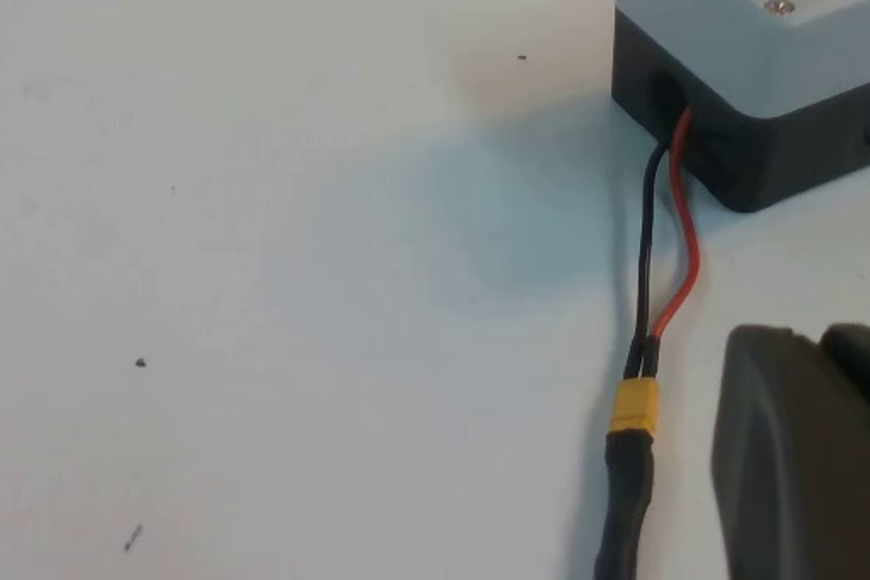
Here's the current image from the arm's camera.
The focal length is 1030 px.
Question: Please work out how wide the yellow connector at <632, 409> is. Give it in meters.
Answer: The yellow connector at <632, 409>: about 0.010 meters.

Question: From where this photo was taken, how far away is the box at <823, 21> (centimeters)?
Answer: 25.0 centimeters.

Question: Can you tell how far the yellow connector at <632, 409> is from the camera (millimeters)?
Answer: About 244 millimeters from the camera.

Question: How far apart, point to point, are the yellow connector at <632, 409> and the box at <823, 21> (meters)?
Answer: Approximately 0.103 meters.

